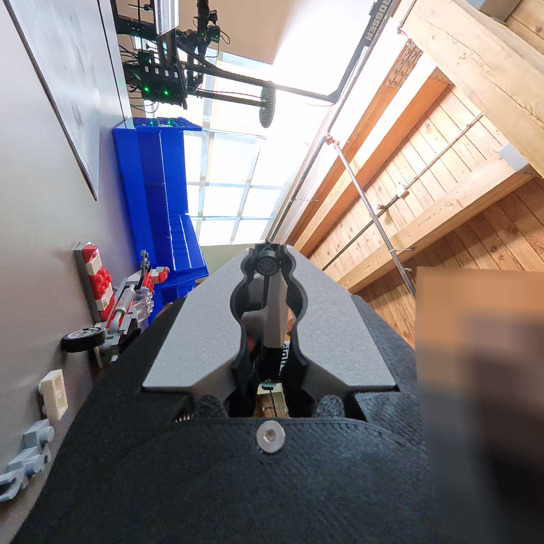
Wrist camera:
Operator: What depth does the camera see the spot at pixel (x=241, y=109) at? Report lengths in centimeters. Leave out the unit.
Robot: 271.2
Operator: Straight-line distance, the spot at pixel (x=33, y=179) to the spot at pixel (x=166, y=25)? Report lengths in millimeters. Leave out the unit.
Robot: 1441
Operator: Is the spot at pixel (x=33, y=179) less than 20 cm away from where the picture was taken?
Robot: yes
